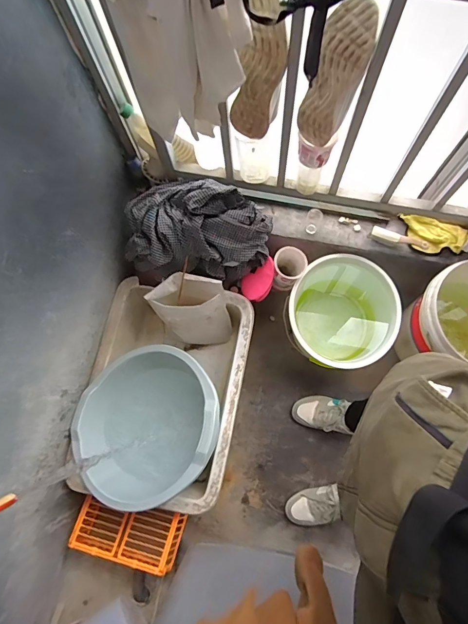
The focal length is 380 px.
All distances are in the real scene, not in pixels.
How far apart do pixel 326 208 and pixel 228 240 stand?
0.311m

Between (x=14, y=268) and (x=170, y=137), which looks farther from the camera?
(x=170, y=137)

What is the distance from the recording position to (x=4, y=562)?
82.9 cm

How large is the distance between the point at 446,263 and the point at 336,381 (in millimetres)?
485

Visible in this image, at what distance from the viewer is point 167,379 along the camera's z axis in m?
1.079

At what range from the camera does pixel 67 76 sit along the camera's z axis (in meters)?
0.727

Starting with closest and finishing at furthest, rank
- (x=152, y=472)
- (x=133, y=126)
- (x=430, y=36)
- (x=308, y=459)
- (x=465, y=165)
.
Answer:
(x=430, y=36), (x=465, y=165), (x=133, y=126), (x=152, y=472), (x=308, y=459)

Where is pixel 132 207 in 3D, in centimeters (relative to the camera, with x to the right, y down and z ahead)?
(-25.0, -26.3, 98.3)

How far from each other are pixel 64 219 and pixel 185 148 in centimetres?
33.2

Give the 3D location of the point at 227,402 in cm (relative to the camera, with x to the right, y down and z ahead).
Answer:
(-1.1, 24.2, 103.3)

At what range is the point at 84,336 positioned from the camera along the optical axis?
100.2 cm

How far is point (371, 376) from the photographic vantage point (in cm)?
119.7

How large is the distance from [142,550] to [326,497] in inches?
19.86

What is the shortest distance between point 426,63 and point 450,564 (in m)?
0.708

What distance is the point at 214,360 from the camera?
1.201 m

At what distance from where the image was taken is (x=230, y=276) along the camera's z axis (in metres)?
1.094

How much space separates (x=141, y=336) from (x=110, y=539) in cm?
55.0

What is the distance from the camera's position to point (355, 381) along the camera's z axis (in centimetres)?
120.6

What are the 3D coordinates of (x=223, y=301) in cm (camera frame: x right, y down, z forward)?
(-2.3, -2.9, 104.4)

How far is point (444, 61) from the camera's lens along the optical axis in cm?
58.8

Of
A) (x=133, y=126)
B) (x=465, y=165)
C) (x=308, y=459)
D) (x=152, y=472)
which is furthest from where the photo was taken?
(x=308, y=459)

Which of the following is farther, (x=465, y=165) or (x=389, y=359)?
(x=389, y=359)

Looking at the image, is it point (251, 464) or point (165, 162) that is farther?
point (251, 464)
